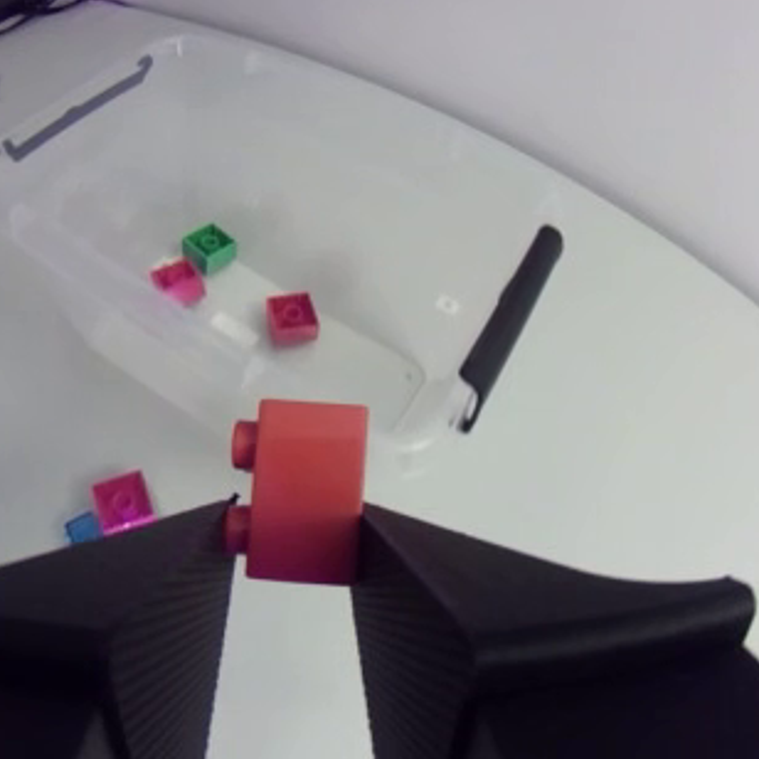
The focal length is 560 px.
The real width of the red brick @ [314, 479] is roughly 2.0cm.
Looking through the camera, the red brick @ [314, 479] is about 10.1cm away.
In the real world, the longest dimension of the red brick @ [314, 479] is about 3.4cm.
